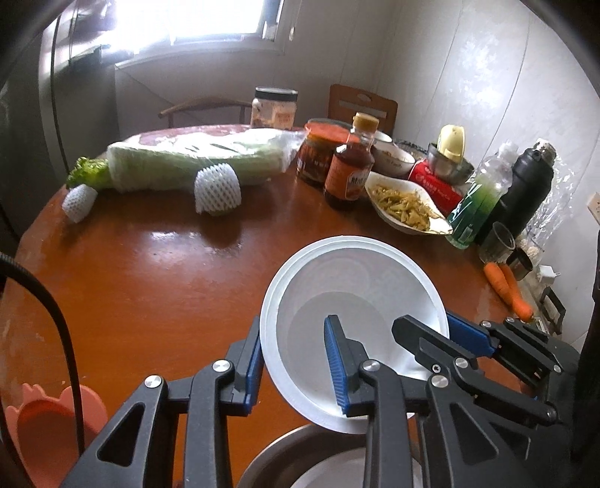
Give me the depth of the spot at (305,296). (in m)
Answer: Maybe 0.144 metres.
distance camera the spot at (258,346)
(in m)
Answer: Estimated at 0.093 metres.
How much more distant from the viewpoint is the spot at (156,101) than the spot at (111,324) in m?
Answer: It's 0.648 metres farther away.
